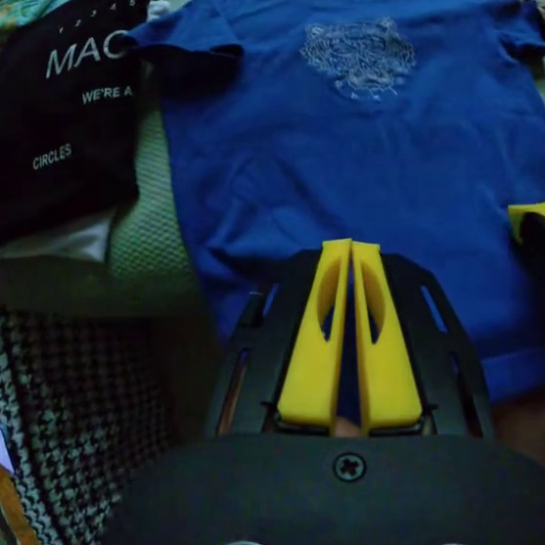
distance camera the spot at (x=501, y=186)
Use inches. 7.9
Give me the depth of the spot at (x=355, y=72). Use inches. 9.6
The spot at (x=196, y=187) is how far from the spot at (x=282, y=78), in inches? 5.9
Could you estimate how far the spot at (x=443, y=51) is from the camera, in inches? 8.9
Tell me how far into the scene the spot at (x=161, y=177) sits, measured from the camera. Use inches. 11.0
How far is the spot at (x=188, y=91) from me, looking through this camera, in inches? 11.0
